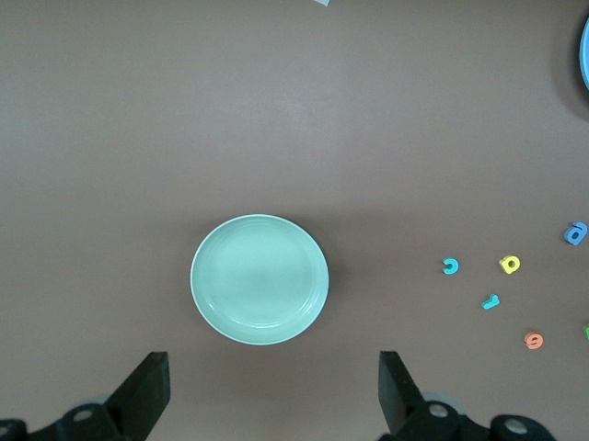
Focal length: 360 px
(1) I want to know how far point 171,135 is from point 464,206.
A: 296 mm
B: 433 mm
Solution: B
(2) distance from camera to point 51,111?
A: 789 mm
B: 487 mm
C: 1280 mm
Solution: B
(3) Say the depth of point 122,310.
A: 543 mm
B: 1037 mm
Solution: A
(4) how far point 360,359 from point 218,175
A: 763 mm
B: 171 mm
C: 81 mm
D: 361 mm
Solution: D
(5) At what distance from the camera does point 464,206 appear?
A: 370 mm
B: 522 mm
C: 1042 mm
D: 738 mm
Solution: B
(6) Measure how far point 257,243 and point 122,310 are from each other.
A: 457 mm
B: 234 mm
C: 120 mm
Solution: B
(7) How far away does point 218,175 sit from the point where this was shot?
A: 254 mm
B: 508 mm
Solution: B
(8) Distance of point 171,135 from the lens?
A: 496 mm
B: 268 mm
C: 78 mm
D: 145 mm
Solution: A
